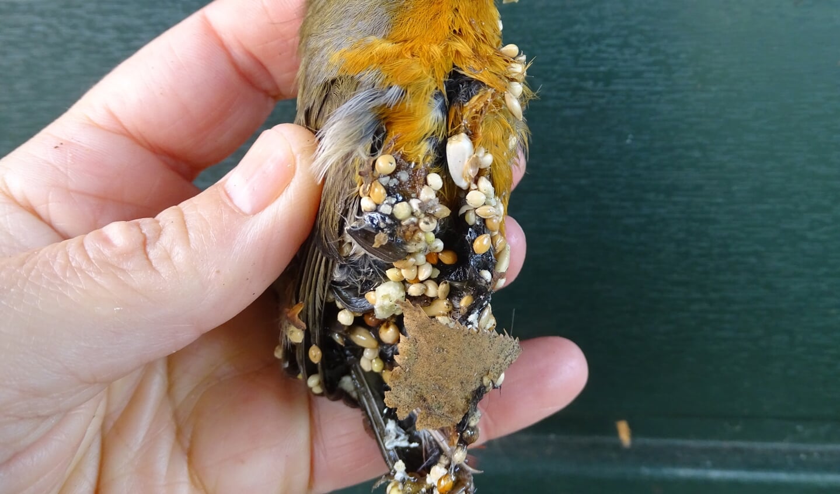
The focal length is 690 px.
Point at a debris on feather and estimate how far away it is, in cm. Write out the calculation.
Pixel: (443, 368)
Edges: (384, 400), (505, 335)
Apparent size = sqrt((505 - 384)^2 + (400 - 335)^2) = 137 px
Actual size ≈ 2.3 cm
Depth = focal length * actual size / apparent size = 690 * 2.3 / 137 = 11.6 cm
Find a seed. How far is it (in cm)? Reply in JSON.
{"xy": [459, 158], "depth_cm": 10.8}
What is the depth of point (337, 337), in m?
0.128
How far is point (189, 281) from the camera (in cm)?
11.4
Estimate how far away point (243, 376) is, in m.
0.162
